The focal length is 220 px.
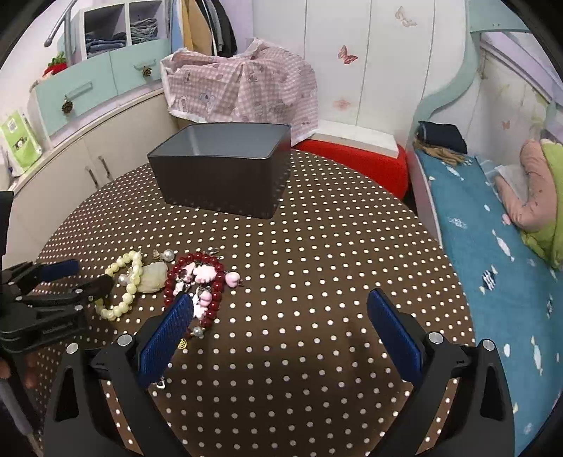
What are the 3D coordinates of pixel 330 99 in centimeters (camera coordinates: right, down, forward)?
(36.3, -91.7, 124.7)

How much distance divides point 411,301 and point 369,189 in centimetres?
15.4

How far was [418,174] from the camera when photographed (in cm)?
95.3

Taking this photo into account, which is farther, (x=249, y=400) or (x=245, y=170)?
(x=245, y=170)

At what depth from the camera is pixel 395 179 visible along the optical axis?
1128 mm

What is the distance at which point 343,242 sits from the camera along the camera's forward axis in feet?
0.656

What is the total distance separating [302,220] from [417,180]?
1069 millimetres

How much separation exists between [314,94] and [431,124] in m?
0.754

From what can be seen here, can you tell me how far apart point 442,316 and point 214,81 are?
95.6 centimetres

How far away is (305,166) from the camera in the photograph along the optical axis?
295mm

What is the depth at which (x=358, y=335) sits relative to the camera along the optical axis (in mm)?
139

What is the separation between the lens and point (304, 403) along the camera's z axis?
4.27 inches

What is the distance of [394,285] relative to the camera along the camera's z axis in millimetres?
165

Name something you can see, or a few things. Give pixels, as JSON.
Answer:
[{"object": "red bracelet", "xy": [201, 281]}]

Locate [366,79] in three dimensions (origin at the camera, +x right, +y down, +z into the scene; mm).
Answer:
(576, -996, 1051)

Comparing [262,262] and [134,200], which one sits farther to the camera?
[134,200]

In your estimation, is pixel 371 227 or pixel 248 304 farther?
pixel 371 227

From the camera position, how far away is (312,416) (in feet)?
0.333
